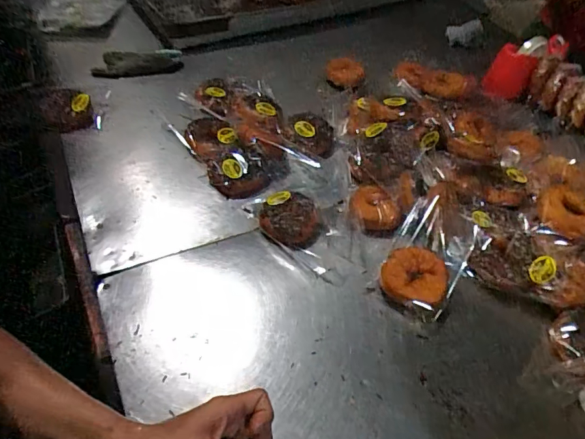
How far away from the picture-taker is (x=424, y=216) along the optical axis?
2.279ft

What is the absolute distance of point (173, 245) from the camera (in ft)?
2.29

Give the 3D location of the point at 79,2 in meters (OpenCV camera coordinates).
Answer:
(-0.532, -0.543, 1.099)

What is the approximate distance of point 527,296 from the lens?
657mm

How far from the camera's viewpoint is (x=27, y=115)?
85.1 cm

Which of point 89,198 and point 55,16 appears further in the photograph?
point 55,16

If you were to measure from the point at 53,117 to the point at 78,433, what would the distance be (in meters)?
0.69

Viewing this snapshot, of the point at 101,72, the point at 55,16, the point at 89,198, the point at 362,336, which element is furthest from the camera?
the point at 55,16

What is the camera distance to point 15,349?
0.39m

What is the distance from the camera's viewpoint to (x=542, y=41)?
992mm

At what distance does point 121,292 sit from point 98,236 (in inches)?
4.37

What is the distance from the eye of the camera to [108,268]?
0.66m

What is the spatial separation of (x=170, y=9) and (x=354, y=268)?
96.0cm

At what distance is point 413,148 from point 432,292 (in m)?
0.27

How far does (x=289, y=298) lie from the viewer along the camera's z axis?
643 mm

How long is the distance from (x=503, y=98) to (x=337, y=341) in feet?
2.40

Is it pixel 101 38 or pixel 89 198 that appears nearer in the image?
pixel 89 198

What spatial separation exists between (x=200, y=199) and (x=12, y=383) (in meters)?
0.44

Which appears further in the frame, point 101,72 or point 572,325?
point 101,72

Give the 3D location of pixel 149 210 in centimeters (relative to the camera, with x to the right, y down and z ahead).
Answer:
(-23.8, -1.6, 73.2)

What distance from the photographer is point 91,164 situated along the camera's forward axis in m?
0.80

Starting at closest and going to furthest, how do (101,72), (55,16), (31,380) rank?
(31,380), (101,72), (55,16)

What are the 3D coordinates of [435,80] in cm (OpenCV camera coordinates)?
(33.0, -31.9, 101.0)
